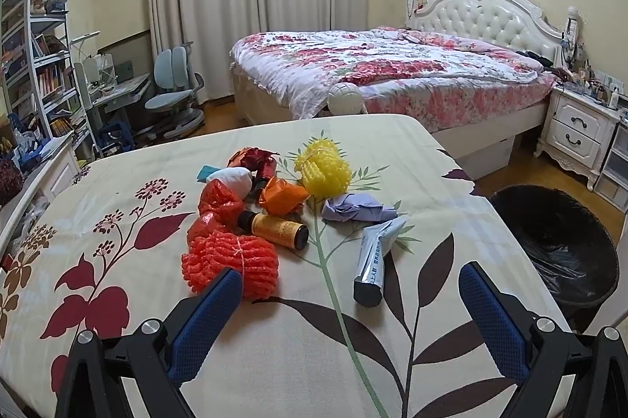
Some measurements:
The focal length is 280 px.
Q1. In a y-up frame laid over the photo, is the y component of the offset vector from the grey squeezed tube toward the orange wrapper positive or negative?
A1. positive

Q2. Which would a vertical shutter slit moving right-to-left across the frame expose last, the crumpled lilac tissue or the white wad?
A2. the white wad

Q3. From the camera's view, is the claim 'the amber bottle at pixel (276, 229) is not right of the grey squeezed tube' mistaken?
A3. no

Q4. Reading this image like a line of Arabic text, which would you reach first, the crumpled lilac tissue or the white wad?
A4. the crumpled lilac tissue

